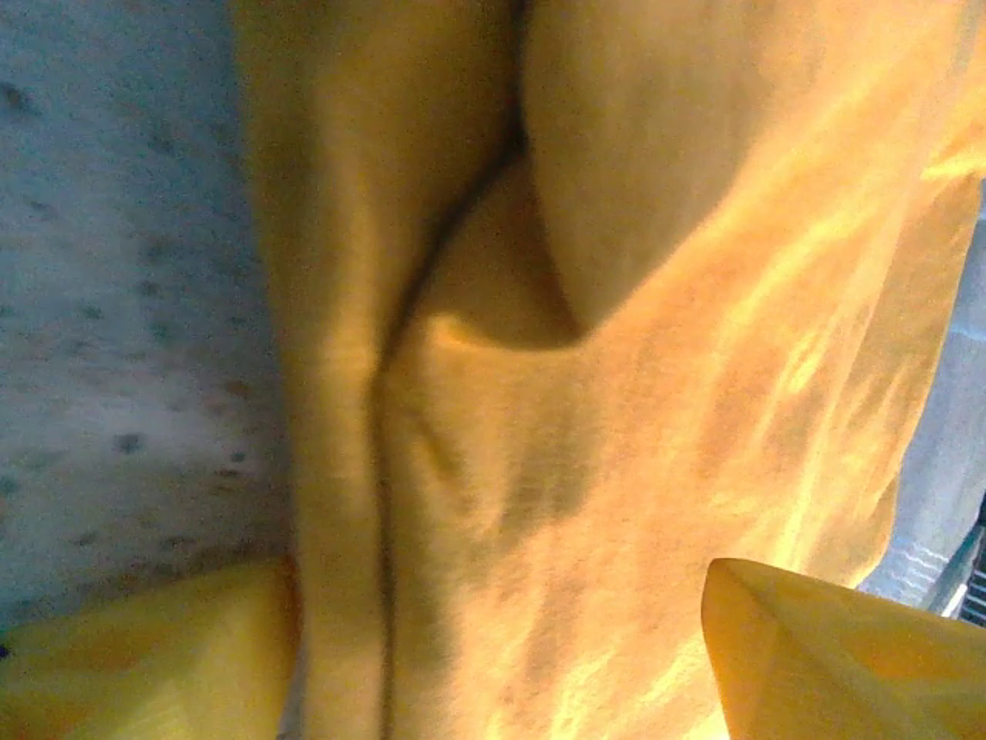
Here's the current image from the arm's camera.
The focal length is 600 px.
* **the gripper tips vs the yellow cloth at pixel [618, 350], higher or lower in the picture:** lower
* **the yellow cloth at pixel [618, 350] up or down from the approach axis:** up
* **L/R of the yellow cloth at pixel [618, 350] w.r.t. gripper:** right
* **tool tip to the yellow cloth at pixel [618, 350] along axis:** 1.7 cm
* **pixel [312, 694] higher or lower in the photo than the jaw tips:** lower
